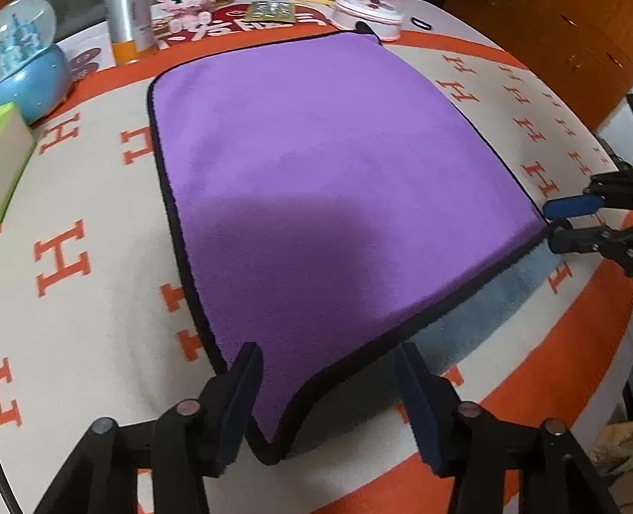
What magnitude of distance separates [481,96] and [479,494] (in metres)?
0.433

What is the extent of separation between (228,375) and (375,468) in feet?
0.322

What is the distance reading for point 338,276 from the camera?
0.551 feet

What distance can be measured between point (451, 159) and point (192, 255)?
21.6 centimetres

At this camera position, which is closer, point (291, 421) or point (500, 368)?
point (291, 421)

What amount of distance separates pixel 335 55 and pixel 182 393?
13.30 inches

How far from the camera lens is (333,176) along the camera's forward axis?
0.201 meters

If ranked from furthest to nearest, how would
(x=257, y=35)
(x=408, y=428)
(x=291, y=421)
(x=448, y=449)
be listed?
(x=257, y=35), (x=408, y=428), (x=291, y=421), (x=448, y=449)

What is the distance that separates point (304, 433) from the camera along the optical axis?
0.111 metres

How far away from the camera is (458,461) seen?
5.7 centimetres

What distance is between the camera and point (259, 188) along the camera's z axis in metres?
0.186

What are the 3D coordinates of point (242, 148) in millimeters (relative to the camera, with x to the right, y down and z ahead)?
(-51, -76, 199)

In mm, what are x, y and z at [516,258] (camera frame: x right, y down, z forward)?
(136, -1, 177)

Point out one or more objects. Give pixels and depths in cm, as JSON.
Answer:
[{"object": "orange-and-cream H-patterned cloth", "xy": [79, 215], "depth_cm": 16.3}]

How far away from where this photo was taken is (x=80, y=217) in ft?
0.533

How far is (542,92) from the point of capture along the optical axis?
0.434 metres

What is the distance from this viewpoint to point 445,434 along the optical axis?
0.213 ft

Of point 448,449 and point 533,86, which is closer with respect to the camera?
point 448,449
